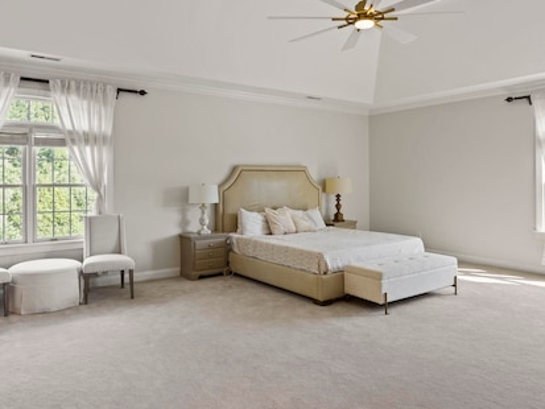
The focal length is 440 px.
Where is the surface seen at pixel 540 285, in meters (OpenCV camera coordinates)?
(3.35, 1.00, 5.71)

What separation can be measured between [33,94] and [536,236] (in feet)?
22.7

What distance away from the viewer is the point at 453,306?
15.9 ft

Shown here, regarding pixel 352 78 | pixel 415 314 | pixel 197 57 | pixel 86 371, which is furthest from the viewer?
pixel 352 78

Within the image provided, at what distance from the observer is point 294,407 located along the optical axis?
9.03 ft

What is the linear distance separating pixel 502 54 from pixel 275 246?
3801 mm

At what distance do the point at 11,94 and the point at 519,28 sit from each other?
5961 millimetres

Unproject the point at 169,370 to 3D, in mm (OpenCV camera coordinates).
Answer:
(-756, 1202, 3241)

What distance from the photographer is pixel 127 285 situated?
18.5 ft

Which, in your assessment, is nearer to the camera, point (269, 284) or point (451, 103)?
point (269, 284)

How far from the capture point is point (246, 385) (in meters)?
3.01

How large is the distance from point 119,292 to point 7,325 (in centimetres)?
137

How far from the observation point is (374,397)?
9.46ft

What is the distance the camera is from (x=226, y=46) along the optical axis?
5.48 meters

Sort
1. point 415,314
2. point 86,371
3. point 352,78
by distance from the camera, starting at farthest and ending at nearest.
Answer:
point 352,78 > point 415,314 > point 86,371

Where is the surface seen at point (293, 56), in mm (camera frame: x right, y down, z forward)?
(293, -2100, 6071)

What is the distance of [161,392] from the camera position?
291cm

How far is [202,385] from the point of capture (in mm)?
3012

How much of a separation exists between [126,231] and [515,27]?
17.8 ft

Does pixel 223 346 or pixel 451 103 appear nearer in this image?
pixel 223 346

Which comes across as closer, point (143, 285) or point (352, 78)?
point (143, 285)

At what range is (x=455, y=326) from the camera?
4.22 meters

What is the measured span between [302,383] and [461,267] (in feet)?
15.0
